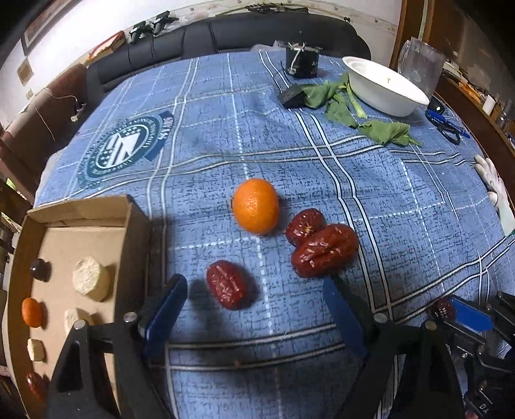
Q1. Need the farther of the larger wrinkled red date located at [325, 250] and the blue plaid tablecloth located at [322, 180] from the camera.
A. the blue plaid tablecloth B. the larger wrinkled red date
A1. A.

Q2. Please work out how wide the wrinkled dark red date located at [227, 284] is.
A2. 0.02 meters.

Q3. So how far is the open brown cardboard tray located at [135, 232] from the round orange tangerine located at [256, 206]?
A. 0.08 meters B. 0.16 meters
A3. A.

Q4. How far is the white plastic bowl from me, looking through this camera?
A. 0.29 meters B. 0.99 meters C. 0.16 meters D. 0.53 meters
A4. C.

Q5. How wide does the round orange tangerine measure?
A. 0.08 meters B. 0.05 meters C. 0.03 meters
A5. C.

Q6. Please, the length of the wrinkled dark red date located at [227, 284]?
A. 0.03 meters B. 0.06 meters
A6. A.

Q7. What's the depth of the small red date located at [305, 222] in this frame?
A. 0.46 meters B. 0.23 meters C. 0.91 meters D. 0.12 meters
A7. D.

